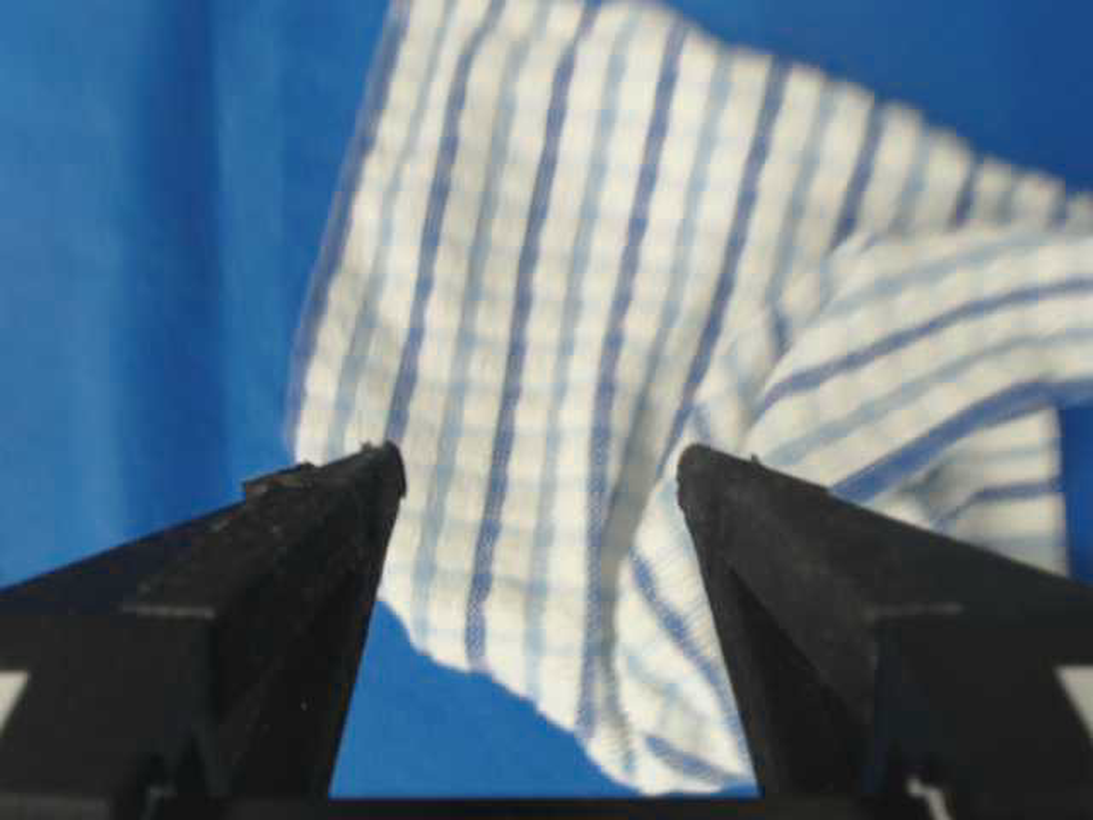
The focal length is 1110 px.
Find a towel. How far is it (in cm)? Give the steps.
Pixel: (627, 238)
Edges: (308, 300), (1063, 516)
Span in the image = √((1063 - 308)² + (516 - 300)²) = 785 px
Real span ≈ 19.7 cm
Distance from the camera = focal length · real span / span in the image = 1110 · 19.7 / 785 = 27.9 cm
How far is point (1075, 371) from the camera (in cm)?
27.9
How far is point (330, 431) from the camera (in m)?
0.281
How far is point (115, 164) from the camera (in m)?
0.296
